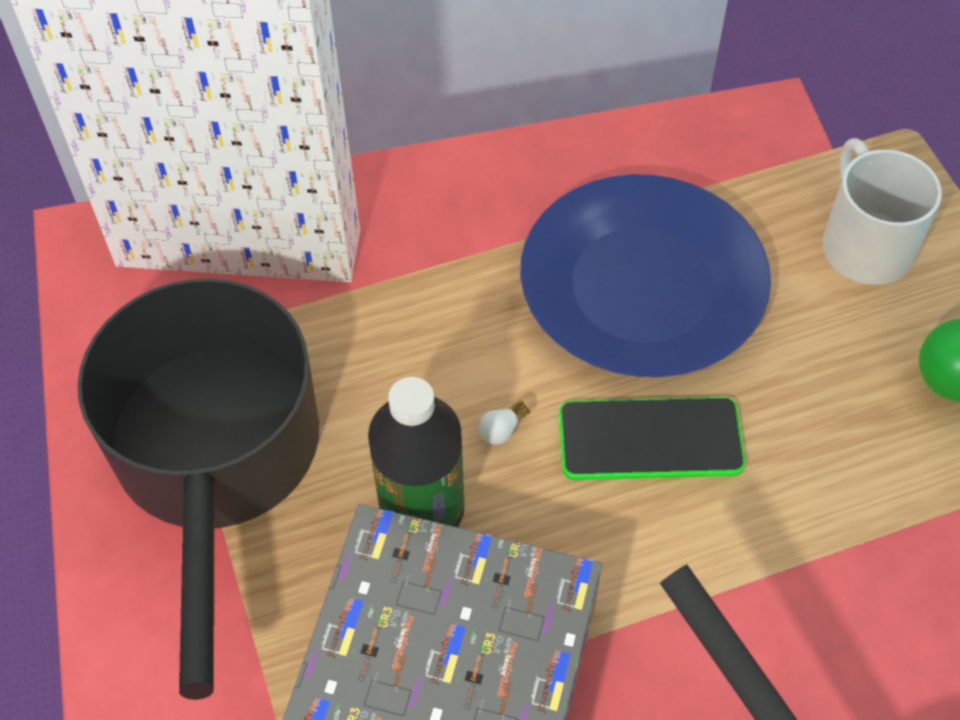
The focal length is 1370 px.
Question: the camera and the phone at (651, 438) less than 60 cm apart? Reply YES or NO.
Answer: NO

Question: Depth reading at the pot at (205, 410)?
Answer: 109.6 cm

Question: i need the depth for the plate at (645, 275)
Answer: 116.3 cm

